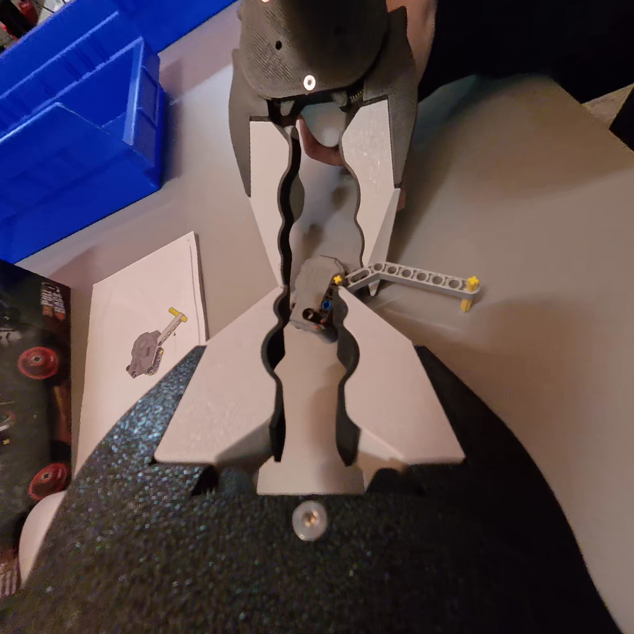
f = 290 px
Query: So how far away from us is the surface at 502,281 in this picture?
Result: 17.1 cm
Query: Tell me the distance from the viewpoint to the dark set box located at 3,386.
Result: 21.3 cm
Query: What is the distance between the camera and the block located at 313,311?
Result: 17.1 cm
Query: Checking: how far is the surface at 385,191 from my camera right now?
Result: 15.7 cm
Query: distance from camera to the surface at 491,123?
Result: 21.0 cm
